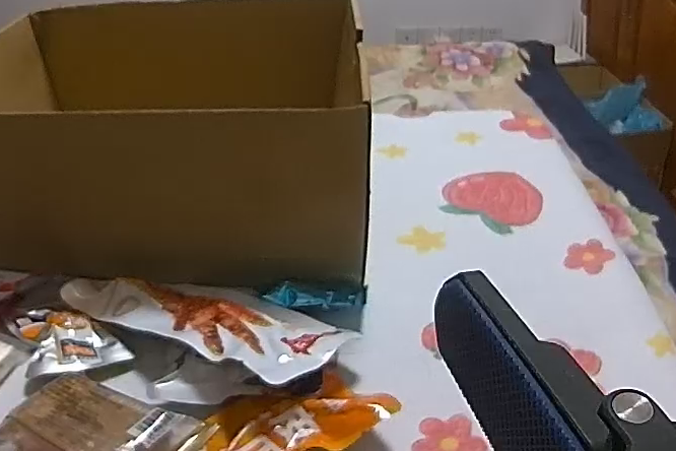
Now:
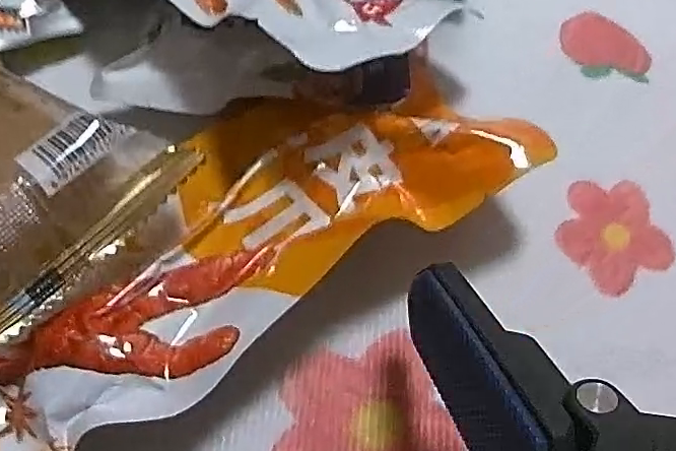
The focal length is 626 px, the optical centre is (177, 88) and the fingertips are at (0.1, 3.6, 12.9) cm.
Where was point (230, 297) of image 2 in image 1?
out of view
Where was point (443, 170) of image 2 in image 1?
[340, 423]
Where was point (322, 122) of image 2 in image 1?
[277, 405]
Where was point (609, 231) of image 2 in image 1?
[444, 442]
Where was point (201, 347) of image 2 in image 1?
out of view
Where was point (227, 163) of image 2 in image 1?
[229, 428]
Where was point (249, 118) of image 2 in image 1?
[237, 405]
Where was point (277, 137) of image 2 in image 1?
[254, 414]
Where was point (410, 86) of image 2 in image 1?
[323, 383]
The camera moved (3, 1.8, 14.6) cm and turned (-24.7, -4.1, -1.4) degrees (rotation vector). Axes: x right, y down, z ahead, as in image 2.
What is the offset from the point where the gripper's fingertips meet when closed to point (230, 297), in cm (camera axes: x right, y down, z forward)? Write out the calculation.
Same point in image 1: out of view, so can't triangulate
Depth ≈ 12.0 cm
Right of the camera ≈ 1.1 cm
Down from the camera ≈ 4.2 cm
From the fingertips = (right, down, depth) − fingertips = (1.1, 4.2, 12.0) − (0.1, 3.6, 12.9) = (1.0, 0.6, -0.9) cm
Would closing now pinch that exact spot? yes
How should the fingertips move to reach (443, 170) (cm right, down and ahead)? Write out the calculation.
Same point in image 1: (340, 423)
Lens distortion: too large to triangulate
Depth ≈ 12.9 cm
Right of the camera ≈ 5.9 cm
Down from the camera ≈ 1.8 cm
From the fingertips = (right, down, depth) − fingertips = (5.9, 1.8, 12.9) − (0.1, 3.6, 12.9) = (5.8, -1.8, 0.0) cm
Would closing now pinch that exact spot? no
